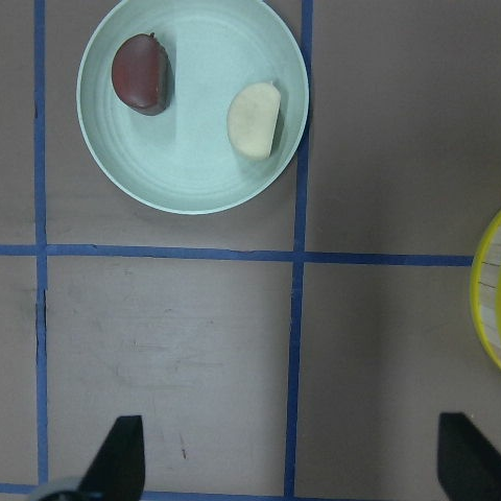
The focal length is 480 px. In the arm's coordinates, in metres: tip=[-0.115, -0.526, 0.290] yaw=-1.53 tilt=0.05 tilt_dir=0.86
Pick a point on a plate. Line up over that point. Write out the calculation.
Plate: pixel (186, 177)
Where the gripper would land: (274, 290)
Error right in the picture ≈ -0.079 m
Error up in the picture ≈ 0.104 m
Picture right, in the arm's axes = (cos(yaw), sin(yaw)) = (cos(-1.53), sin(-1.53)) = (0.041, -0.999)
Picture up, in the arm's axes = (-sin(yaw), cos(yaw)) = (0.999, 0.041)
Move = error right × picture right + error up × picture up = -0.079 × (0.041, -0.999) + 0.104 × (0.999, 0.041) = (0.101, 0.083) m
New position = tip + move = (-0.115, -0.526) + (0.101, 0.083) = (-0.014, -0.443) m
Length of the move = √(0.101² + 0.083²) = 0.131 m
Lined up to begin with (within 0.02 m)? 0.131 ≥ 0.02, so no
